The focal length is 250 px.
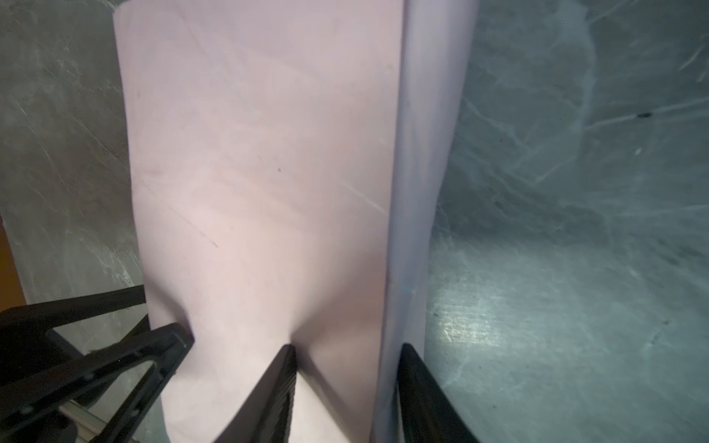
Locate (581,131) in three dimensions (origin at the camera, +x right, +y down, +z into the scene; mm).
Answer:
(103, -34, 110)

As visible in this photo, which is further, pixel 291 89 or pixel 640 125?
pixel 640 125

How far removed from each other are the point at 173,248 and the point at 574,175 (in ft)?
0.60

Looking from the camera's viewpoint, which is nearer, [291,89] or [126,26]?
[291,89]

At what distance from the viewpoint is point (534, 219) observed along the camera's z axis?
121mm

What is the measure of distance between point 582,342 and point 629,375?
2.2 cm

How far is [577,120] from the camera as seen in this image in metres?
0.11

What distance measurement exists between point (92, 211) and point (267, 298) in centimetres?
33.4

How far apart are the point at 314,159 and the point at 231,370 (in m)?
0.10

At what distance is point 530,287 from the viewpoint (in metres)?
0.13

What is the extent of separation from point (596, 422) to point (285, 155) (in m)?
0.19

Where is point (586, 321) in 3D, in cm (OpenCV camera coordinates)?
(11.5, 4.9, 12.0)

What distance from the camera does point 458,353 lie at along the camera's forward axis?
0.481 ft

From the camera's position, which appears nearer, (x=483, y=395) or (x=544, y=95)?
(x=544, y=95)

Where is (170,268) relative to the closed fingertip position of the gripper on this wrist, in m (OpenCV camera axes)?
(-0.079, -0.027, 0.019)

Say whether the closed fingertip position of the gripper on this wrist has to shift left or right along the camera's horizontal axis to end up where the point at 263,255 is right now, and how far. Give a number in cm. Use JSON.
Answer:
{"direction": "left", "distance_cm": 2.8}

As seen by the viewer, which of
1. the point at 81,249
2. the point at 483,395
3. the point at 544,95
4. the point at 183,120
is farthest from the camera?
the point at 81,249

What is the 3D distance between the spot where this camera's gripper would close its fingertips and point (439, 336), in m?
0.08

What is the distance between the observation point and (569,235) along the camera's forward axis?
11.7 cm

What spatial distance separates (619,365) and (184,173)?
210 millimetres

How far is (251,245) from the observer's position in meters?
0.09

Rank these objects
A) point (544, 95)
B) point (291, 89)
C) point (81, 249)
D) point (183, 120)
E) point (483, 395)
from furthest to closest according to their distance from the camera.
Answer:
point (81, 249) > point (483, 395) > point (544, 95) > point (183, 120) > point (291, 89)

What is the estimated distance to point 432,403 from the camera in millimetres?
65

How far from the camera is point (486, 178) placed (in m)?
0.13

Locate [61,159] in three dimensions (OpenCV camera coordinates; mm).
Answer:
(-343, -61, 298)

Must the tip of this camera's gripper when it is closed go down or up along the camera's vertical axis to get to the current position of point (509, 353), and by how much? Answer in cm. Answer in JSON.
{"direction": "down", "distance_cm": 2.1}

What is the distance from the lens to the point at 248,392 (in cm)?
10.8
